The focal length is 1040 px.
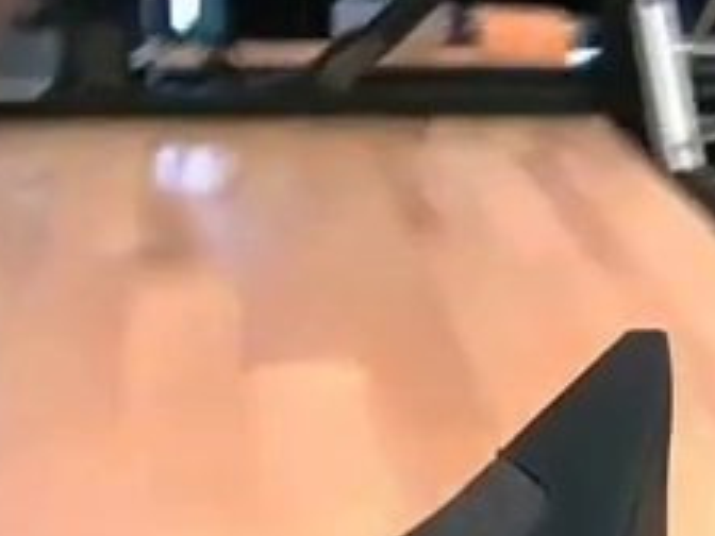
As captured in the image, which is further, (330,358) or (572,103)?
(572,103)

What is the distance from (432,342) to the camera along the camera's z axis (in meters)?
0.52

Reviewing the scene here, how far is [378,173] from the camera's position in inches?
28.23

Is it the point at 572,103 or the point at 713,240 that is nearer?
the point at 713,240

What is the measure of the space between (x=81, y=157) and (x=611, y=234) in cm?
33.8

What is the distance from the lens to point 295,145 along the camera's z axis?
0.76 m

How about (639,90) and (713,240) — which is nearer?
(713,240)

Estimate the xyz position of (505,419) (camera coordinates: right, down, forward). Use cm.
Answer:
(6.6, 6.7, 45.8)

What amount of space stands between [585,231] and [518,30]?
0.31m

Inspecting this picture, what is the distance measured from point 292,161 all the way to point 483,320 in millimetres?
240

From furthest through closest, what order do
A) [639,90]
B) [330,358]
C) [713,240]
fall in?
[639,90] > [713,240] > [330,358]

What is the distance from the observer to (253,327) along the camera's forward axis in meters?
0.52

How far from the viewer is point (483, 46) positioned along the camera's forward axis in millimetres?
887

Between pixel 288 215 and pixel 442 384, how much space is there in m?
0.20

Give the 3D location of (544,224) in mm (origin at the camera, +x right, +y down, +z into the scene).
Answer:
(120, -27, 656)

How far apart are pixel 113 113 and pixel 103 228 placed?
187mm

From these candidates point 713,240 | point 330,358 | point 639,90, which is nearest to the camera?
point 330,358

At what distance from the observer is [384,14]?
0.80 meters

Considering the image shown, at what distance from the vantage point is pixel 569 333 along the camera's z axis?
1.742ft

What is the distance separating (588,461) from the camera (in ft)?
0.24

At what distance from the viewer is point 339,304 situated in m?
0.55

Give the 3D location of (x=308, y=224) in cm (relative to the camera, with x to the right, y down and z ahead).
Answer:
(-2.6, -2.6, 63.2)

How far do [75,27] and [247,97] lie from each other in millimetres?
127
